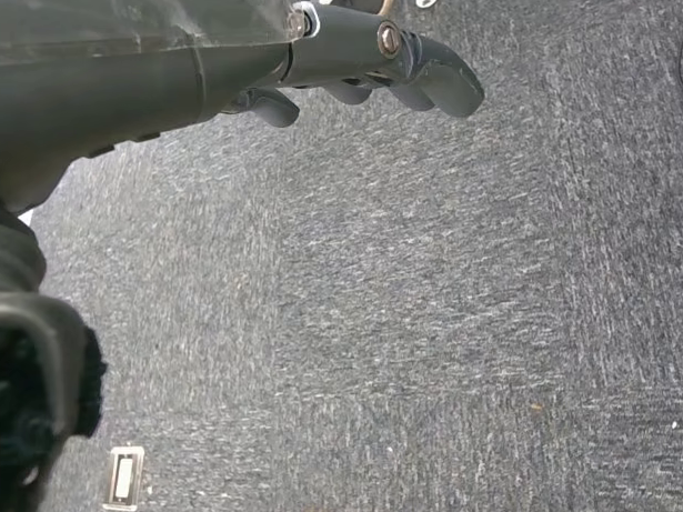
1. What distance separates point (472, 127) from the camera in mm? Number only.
723
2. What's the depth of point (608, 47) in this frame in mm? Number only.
629
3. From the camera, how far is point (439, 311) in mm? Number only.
670
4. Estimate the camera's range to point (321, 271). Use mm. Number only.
832
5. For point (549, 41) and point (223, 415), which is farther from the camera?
point (223, 415)
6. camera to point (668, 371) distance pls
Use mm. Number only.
485
